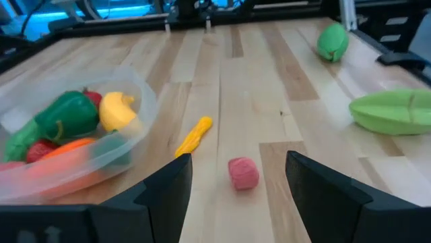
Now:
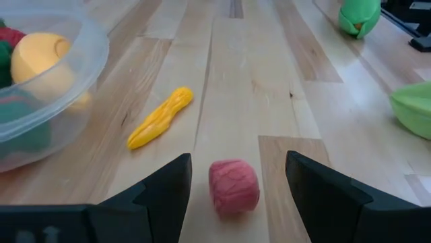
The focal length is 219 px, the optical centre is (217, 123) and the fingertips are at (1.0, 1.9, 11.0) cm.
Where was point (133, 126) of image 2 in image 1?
[176, 146]
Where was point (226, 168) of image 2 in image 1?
[237, 161]
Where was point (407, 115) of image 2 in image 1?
[360, 118]
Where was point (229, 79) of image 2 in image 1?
[236, 106]
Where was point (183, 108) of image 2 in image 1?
[207, 130]
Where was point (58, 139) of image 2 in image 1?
[134, 158]
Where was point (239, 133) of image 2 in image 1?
[246, 142]
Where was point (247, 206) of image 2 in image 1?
[251, 182]
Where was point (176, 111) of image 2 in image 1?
[202, 133]
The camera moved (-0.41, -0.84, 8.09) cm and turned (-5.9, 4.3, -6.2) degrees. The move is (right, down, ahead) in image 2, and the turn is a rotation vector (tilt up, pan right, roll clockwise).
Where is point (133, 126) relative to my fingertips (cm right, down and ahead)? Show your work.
In image 1: (176, 146)
Lens distortion: small
Corrected for the turn = (176, 146) rotated by (5.9, -4.3, 6.2) degrees = (158, 118)
Disparity in x = 158 − 133 = 25 px
Pixels from centre = 158 − 217 = -59 px
Depth = (focal length × move right − pixels from centre × move ahead) / disparity = (219 × (-0.41) − (-59) × 8.09) / 25 = (-89.79 − (-477.31)) / 25 = 387.52 / 25 = 15.5 cm
Right of the camera = (x − centre x) × depth / focal length = (133 − 217) × 15.5 / 219 = -5.9 cm
Down from the camera = (y − centre y) × depth / focal length = (126 − 123) × 15.5 / 219 = 0.2 cm
Offset = (right, down, depth) − fingertips = (-5.9, 0.2, 15.5) − (1.0, 1.9, 11.0) = (-6.9, -1.7, 4.5) cm
Between the fingers? no
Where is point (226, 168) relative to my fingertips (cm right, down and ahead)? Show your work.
In image 1: (237, 161)
Lens distortion: small
Corrected for the turn = (237, 161) rotated by (5.9, -4.3, 6.2) degrees = (217, 139)
Disparity in y = 139 − 168 = -29 px
Pixels from centre = 139 − 123 = 16 px
Depth = (focal length × move down − pixels from centre × move ahead) / disparity = (219 × (-0.84) − 16 × 8.09) / (-29) = (-183.96 − 129.44) / (-29) = -313.4 / (-29) = 10.8 cm
Right of the camera = (x − centre x) × depth / focal length = (226 − 217) × 10.8 / 219 = 0.4 cm
Down from the camera = (y − centre y) × depth / focal length = (168 − 123) × 10.8 / 219 = 2.2 cm
Offset = (right, down, depth) − fingertips = (0.4, 2.2, 10.8) − (1.0, 1.9, 11.0) = (-0.6, 0.3, -0.2) cm
Between the fingers? yes
